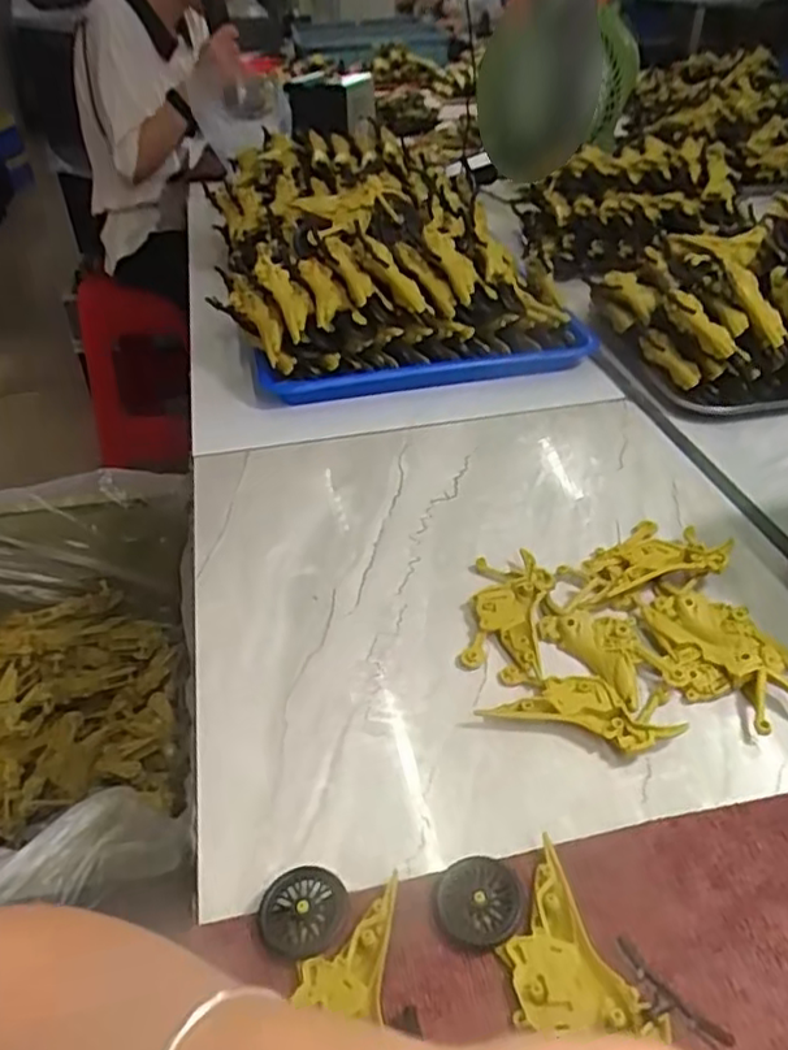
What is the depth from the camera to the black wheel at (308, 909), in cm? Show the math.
Edge pixels: (302, 866), (302, 961)
Actual span across the view ≈ 4.1 cm
Span in pixels = 961 - 866 = 95 px
Focal length ≈ 750 px
Depth = focal length × actual span / span in pixels = 750 × 4.1 / 95 = 32.4 cm
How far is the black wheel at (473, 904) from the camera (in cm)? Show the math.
Edge pixels: (479, 856), (479, 952)
Actual span across the view ≈ 4.2 cm
Span in pixels = 952 - 856 = 96 px
Depth = focal length × actual span / span in pixels = 750 × 4.2 / 96 = 32.8 cm
